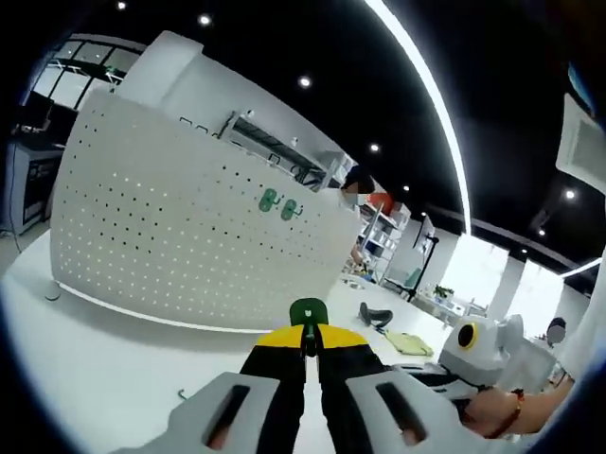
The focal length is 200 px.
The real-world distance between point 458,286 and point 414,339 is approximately 4866 mm.
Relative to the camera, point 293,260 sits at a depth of 450 mm.
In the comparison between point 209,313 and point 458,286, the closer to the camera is point 209,313.
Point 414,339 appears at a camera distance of 757 mm.
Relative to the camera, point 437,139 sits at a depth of 2348 mm.
